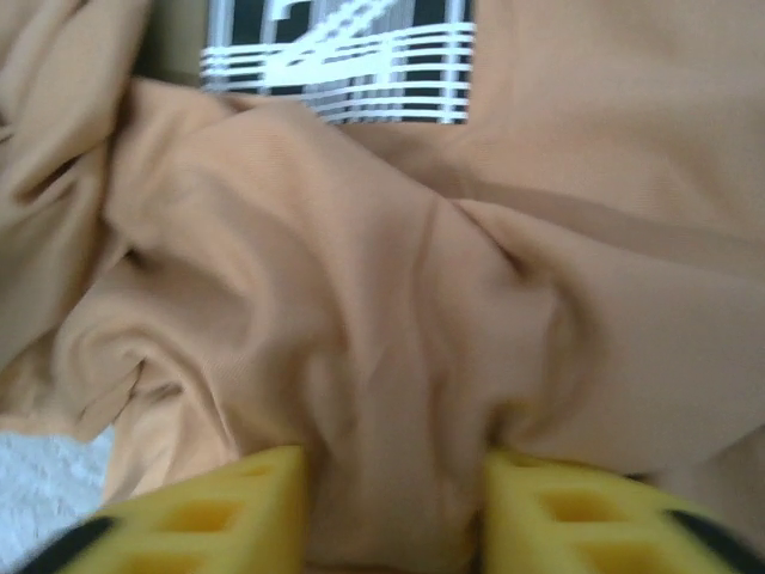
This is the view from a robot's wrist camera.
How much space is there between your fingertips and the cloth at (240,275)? Distance from the claw tips to the cloth at (240,275) is estimated at 0.048 m.
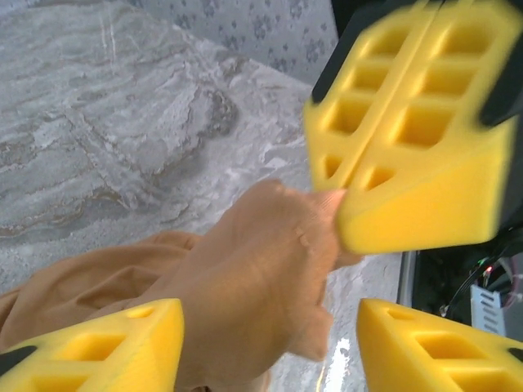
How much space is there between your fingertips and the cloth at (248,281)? Distance from the claw tips to the cloth at (248,281) is estimated at 0.016 m.
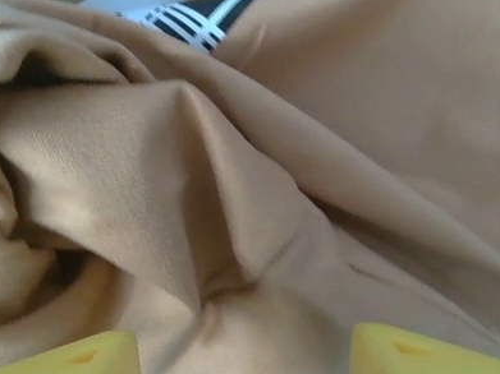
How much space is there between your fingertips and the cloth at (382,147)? Distance from the claw tips to the cloth at (382,147) is estimated at 0.107 m.
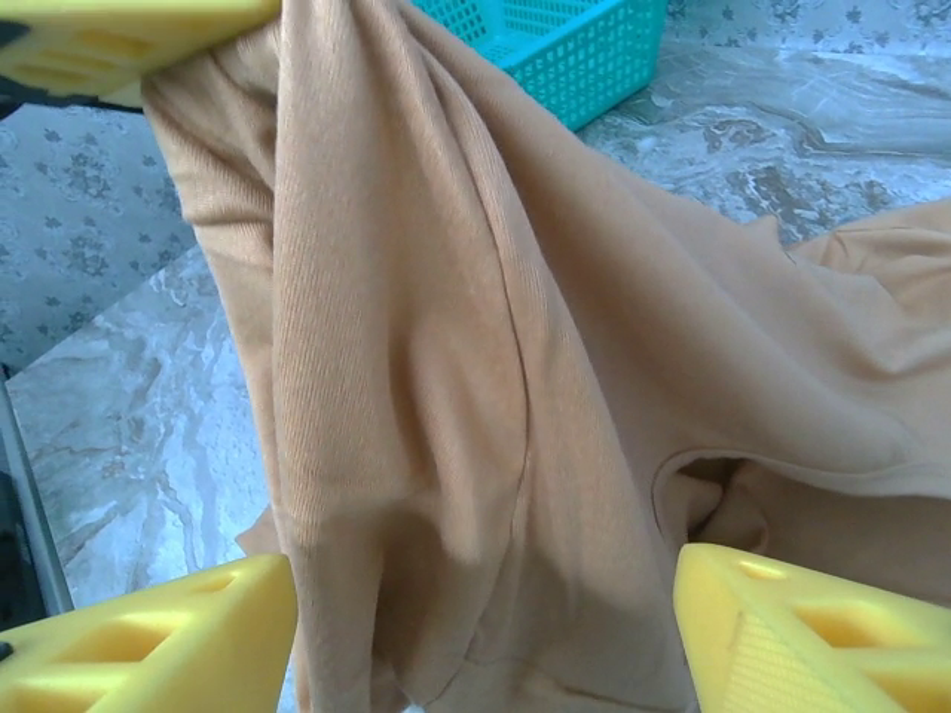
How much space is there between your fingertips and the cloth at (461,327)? Distance from the claw tips to the cloth at (461,327) is estimated at 0.040 m.
